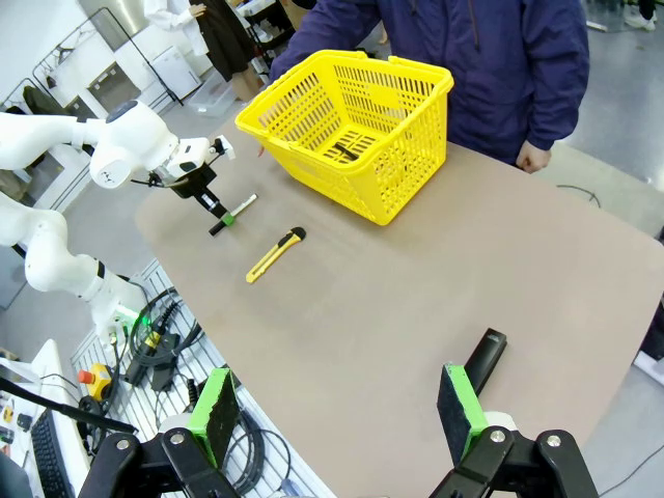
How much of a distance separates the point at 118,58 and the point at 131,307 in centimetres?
357.7

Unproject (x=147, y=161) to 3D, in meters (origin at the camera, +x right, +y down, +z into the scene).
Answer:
(-0.342, -0.179, 0.628)

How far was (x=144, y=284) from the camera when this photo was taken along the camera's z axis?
1046mm

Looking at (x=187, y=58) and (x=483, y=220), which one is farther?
(x=187, y=58)

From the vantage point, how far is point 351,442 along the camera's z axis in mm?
479

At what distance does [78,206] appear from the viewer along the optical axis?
11.119 feet

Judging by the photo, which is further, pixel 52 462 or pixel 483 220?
pixel 52 462

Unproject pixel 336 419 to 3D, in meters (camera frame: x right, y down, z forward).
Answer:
(0.006, 0.230, 0.504)

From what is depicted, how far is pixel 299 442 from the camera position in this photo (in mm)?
504

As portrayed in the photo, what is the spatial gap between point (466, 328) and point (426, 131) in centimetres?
31.1

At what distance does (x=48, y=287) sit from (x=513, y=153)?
3.707ft

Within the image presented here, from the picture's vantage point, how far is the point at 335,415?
508 millimetres

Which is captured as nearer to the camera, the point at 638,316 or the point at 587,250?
the point at 638,316

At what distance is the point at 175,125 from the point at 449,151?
340.1cm

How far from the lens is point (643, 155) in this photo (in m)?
1.446

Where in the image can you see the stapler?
(483, 358)

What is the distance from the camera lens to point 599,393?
381 millimetres

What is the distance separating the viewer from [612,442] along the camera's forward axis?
0.935 metres
